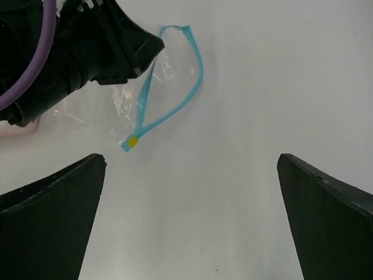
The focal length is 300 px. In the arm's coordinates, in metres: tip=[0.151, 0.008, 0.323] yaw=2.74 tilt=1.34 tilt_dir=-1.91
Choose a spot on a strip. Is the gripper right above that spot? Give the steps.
Strip: pixel (185, 102)
Where the gripper would land: (250, 225)
Offset right in the image ≈ -0.099 m
Offset up in the image ≈ 0.211 m
Image right, in the arm's axes = (cos(yaw), sin(yaw)) = (cos(2.74), sin(2.74)) = (-0.920, 0.391)
Image up, in the arm's axes = (-sin(yaw), cos(yaw)) = (-0.391, -0.920)
Move = offset right × image right + offset up × image up = -0.099 × (-0.920, 0.391) + 0.211 × (-0.391, -0.920) = (0.009, -0.233) m
Goal = tip + move = (0.151, 0.008) + (0.009, -0.233) = (0.160, -0.225) m
Distance to move = √(0.009² + (-0.233)²) = 0.233 m
Lined up (within 0.02 m)? 0.233 ≥ 0.02, so no
